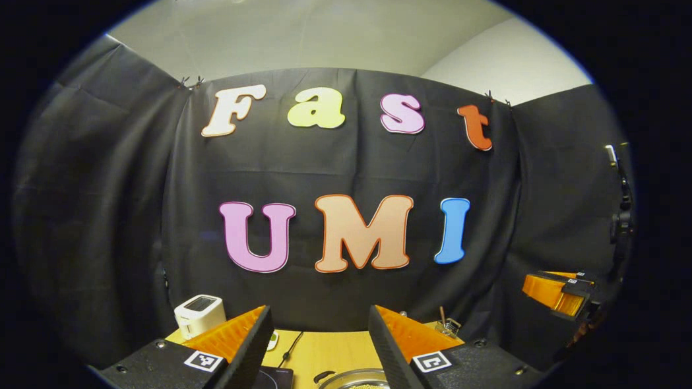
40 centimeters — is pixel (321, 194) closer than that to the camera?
no
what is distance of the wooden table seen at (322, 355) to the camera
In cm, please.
The camera sees the wooden table seen at (322, 355) at a depth of 50.8 centimeters.
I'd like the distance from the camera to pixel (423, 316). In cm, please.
The z-distance from the camera to pixel (423, 316) is 70.2 centimeters.
